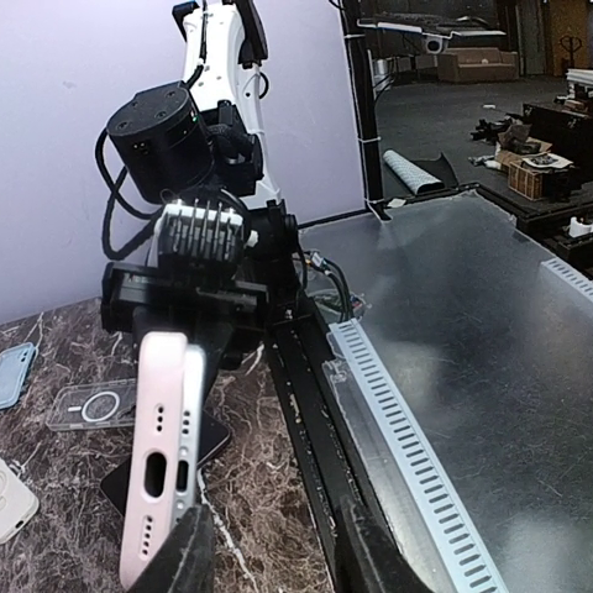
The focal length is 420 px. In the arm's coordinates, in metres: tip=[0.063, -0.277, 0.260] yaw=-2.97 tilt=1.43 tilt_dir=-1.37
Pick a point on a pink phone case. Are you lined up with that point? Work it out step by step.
Pink phone case: at (161, 357)
Where the gripper would land if it went straight down: below the picture
Offset right in the picture ~ -0.024 m
Offset up in the picture ~ 0.033 m
Picture right, in the arm's axes = (cos(yaw), sin(yaw)) = (cos(-2.97), sin(-2.97)) = (-0.985, -0.171)
Picture up, in the arm's axes = (-sin(yaw), cos(yaw)) = (0.171, -0.985)
Move = offset right * picture right + offset up * picture up = -0.024 * (-0.985, -0.171) + 0.033 * (0.171, -0.985) = (0.029, -0.028) m
Target = tip + move = (0.063, -0.277) + (0.029, -0.028) = (0.092, -0.305) m
Length of the move = sqrt(0.029**2 + (-0.028)**2) = 0.040 m
Lined up (within 0.02 m)? 0.040 >= 0.02, so no
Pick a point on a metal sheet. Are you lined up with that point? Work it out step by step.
Metal sheet: at (535, 398)
Where the gripper would land if it went straight down: below the picture
Offset right in the picture ~ 0.245 m
Offset up in the picture ~ 0.219 m
Picture right, in the arm's axes = (cos(yaw), sin(yaw)) = (cos(-2.97), sin(-2.97)) = (-0.985, -0.171)
Picture up, in the arm's axes = (-sin(yaw), cos(yaw)) = (0.171, -0.985)
Move = offset right * picture right + offset up * picture up = 0.245 * (-0.985, -0.171) + 0.219 * (0.171, -0.985) = (-0.204, -0.258) m
Target = tip + move = (0.063, -0.277) + (-0.204, -0.258) = (-0.141, -0.535) m
Length of the move = sqrt((-0.204)**2 + (-0.258)**2) = 0.329 m
Lined up (within 0.02 m)? 0.329 >= 0.02, so no
